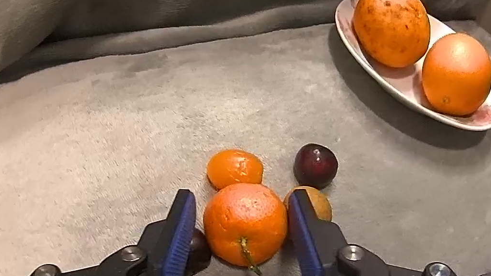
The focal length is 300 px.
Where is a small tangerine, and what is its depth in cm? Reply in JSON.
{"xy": [235, 169], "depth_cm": 14.0}
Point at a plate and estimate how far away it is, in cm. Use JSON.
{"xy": [349, 43], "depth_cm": 20.5}
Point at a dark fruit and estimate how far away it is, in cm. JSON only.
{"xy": [200, 249], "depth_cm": 11.9}
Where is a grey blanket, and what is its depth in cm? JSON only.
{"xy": [56, 148], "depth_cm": 14.8}
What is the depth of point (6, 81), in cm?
17.3
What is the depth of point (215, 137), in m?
0.169
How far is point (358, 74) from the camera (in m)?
0.224
